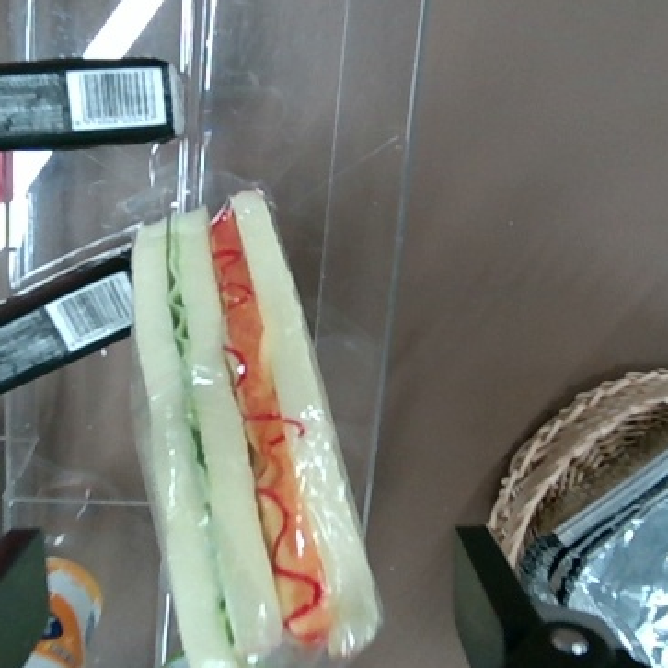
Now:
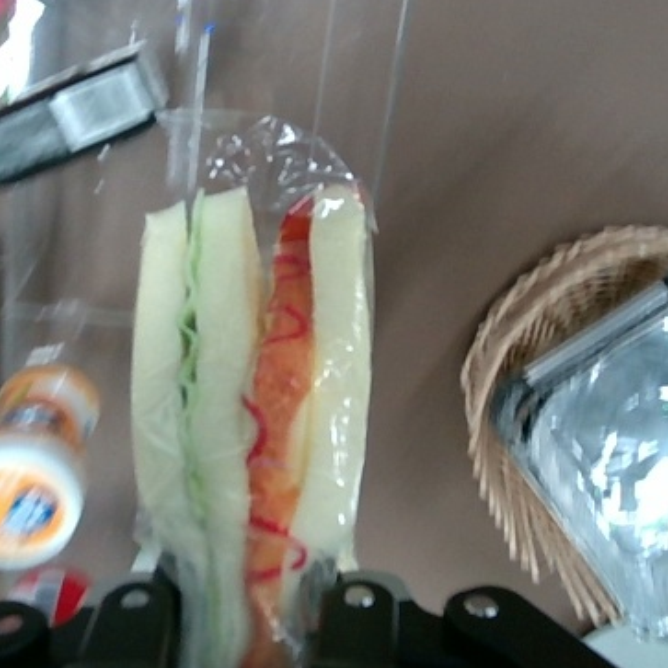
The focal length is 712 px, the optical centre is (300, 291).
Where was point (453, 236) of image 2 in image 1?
[469, 384]
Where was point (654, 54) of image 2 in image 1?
[659, 193]
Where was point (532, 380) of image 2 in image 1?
[565, 537]
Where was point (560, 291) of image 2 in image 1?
[586, 441]
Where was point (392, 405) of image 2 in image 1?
[418, 562]
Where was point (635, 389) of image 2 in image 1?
out of view
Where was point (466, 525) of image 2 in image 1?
out of view
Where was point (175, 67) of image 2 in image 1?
hidden
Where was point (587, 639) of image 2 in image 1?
out of view
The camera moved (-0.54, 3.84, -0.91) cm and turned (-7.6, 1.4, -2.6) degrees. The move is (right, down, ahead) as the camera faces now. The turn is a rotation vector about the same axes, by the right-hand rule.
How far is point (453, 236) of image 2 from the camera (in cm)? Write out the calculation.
Same point in image 1: (469, 384)
Lens distortion: small
With the camera's turn undone = (469, 384) rotated by (7.6, -1.4, 2.6) degrees = (447, 296)
Disparity in y = 296 - 236 = 60 px
Pixels from centre = 296 - 291 = 5 px
Depth = (focal length * move down - pixels from centre * move ahead) / disparity = (712 * 3.84 - 5 * (-0.91)) / 60 = (2734.08 - (-4.55)) / 60 = 2738.63 / 60 = 45.6 cm
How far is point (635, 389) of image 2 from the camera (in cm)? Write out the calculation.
Same point in image 1: out of view, so can't triangulate
Estimated depth ~ 44.8 cm
